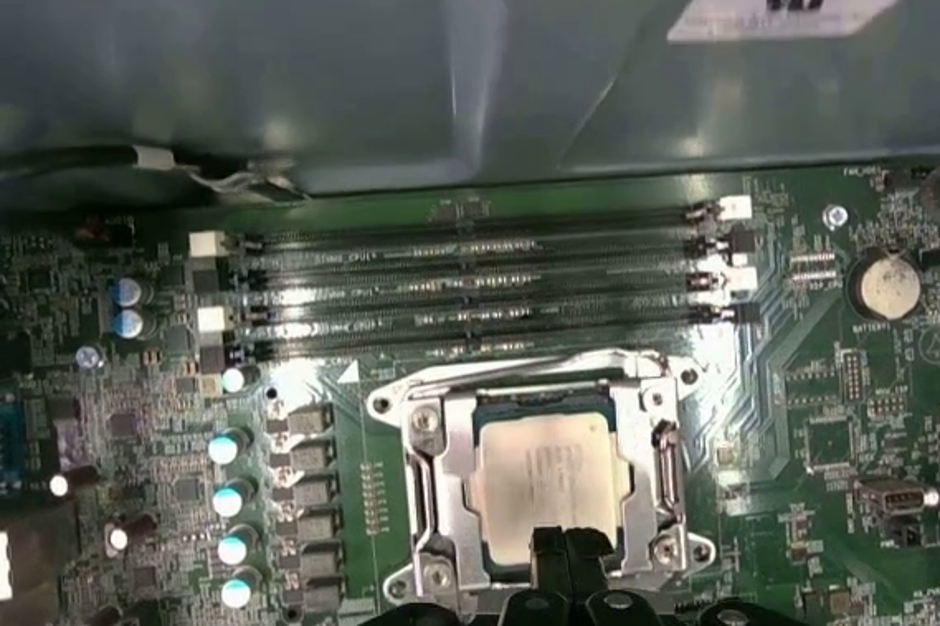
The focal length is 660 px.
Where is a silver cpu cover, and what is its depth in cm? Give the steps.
Pixel: (588, 456)
Edge pixels: (407, 493), (681, 466)
Apparent size = √((681 - 407)² + (493 - 466)²) = 275 px
Physical size ≈ 8.2 cm
Depth = focal length · physical size / apparent size = 660 · 8.2 / 275 = 19.7 cm
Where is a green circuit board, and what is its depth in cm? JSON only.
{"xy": [828, 397], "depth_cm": 20.9}
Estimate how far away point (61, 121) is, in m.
0.122
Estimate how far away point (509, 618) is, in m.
0.106
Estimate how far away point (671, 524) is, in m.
0.199
